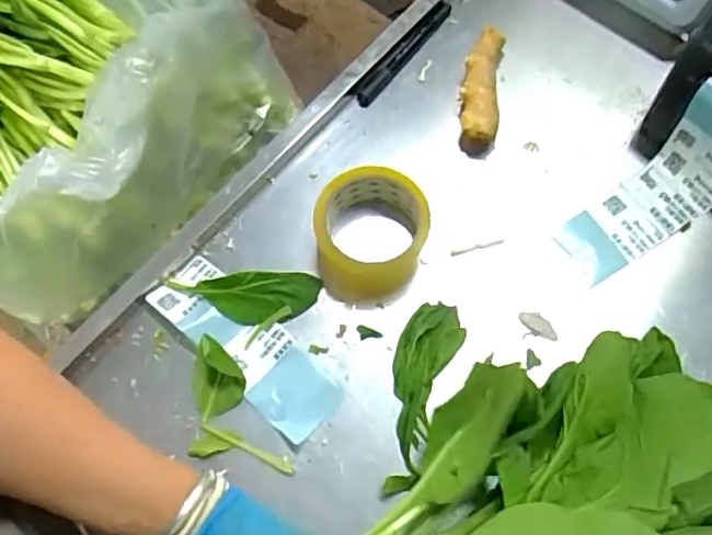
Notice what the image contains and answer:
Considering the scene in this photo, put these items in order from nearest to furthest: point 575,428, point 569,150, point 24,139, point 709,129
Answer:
1. point 575,428
2. point 709,129
3. point 569,150
4. point 24,139

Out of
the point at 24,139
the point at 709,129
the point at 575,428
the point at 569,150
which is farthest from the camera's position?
the point at 24,139

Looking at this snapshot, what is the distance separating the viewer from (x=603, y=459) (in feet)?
1.48

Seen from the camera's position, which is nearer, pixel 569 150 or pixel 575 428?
pixel 575 428

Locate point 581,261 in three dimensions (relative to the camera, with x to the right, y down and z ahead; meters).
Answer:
(0.193, -0.005, 0.569)

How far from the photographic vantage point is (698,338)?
1.808ft

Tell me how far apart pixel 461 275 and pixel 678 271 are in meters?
0.18

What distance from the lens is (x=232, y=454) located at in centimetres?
53.1

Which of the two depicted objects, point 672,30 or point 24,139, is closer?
point 672,30

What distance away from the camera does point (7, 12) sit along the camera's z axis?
2.134ft

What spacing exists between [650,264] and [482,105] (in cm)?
20.5

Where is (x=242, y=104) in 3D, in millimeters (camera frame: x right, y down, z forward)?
(-131, -188, 766)

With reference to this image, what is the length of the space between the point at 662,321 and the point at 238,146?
0.48 metres

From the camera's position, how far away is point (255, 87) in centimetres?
76.8

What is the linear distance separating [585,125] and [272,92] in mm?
374

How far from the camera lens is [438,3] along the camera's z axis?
66.5 cm

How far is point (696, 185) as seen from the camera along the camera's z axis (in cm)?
56.1

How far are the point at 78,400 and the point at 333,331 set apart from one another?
0.23 metres

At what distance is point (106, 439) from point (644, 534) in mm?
334

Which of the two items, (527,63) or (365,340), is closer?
(365,340)

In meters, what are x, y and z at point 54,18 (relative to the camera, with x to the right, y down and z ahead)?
(-0.284, -0.235, 0.626)

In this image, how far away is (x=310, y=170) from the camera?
621 mm

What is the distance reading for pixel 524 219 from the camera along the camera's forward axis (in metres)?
0.59
